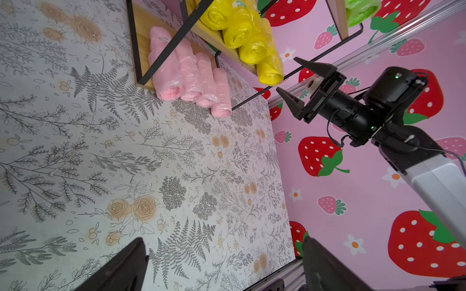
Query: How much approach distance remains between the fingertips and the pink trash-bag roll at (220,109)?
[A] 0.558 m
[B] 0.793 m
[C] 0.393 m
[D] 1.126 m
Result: C
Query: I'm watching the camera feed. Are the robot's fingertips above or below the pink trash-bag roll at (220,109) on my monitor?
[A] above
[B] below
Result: B
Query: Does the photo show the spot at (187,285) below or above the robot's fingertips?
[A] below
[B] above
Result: A
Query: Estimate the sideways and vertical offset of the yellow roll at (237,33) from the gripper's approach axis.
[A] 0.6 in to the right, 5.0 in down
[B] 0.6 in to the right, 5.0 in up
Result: B
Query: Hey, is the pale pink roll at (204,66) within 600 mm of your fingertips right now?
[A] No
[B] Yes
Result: B
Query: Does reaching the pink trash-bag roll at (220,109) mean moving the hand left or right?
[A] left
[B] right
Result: A
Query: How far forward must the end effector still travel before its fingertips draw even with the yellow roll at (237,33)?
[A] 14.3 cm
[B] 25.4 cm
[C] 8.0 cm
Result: B
